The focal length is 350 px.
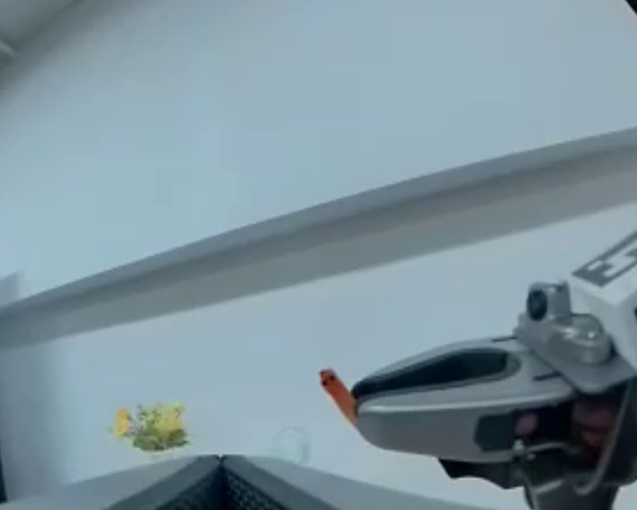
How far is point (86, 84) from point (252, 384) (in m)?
1.366

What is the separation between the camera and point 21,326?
1137mm

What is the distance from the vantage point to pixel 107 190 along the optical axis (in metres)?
1.020

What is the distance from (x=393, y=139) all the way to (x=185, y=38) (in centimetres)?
85.5

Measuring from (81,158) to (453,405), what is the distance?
1.376 metres

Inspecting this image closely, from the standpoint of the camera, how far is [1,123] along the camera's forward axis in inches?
49.18

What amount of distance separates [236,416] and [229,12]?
138.5 cm

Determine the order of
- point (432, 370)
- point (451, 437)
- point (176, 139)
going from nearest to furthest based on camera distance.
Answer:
point (451, 437)
point (432, 370)
point (176, 139)

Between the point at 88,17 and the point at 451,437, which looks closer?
the point at 451,437

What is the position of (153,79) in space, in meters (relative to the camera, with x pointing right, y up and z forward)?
(-0.560, 0.656, 1.101)

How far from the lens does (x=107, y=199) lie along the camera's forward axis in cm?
101.1

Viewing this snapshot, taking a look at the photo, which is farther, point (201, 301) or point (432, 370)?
point (201, 301)

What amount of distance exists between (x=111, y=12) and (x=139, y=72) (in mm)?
534

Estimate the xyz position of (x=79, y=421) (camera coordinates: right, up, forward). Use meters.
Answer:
(-0.864, -0.633, 1.007)

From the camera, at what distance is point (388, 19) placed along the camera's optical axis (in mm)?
1015

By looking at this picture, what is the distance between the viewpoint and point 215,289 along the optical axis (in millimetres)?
1044

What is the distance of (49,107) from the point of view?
1187 millimetres

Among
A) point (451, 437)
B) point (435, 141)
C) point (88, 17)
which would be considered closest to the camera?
point (451, 437)

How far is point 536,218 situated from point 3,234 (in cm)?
191.6

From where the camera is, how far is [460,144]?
89.3 centimetres

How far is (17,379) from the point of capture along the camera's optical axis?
108.5cm

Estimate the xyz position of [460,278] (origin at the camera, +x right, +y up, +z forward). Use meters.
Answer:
(0.384, -0.058, 0.958)

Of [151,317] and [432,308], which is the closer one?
[432,308]
